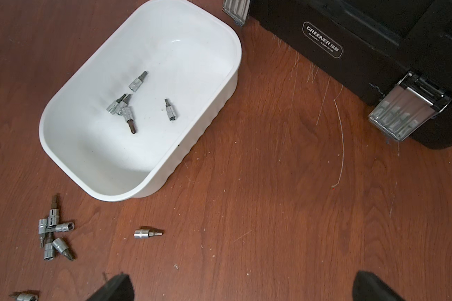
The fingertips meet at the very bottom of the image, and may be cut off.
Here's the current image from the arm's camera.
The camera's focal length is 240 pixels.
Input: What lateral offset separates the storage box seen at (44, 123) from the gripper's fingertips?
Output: 240 mm to the left.
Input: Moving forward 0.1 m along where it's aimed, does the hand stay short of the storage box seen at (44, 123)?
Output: Yes.
